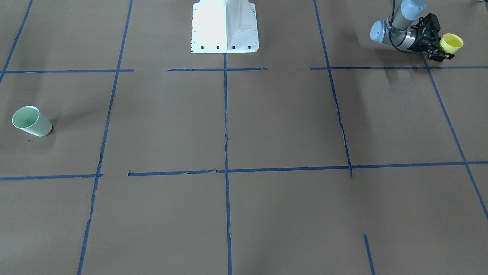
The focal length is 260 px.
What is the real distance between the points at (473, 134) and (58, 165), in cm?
139.4
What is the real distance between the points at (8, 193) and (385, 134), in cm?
121.2
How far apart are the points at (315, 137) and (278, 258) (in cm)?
40.3
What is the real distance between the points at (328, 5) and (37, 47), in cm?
119.8
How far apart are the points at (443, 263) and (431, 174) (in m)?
0.264
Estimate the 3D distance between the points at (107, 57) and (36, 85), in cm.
25.7
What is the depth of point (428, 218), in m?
0.805
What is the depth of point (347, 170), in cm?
85.2
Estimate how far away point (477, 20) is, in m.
1.183
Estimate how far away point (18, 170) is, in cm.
81.1
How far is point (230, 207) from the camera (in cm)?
78.9
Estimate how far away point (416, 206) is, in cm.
81.4
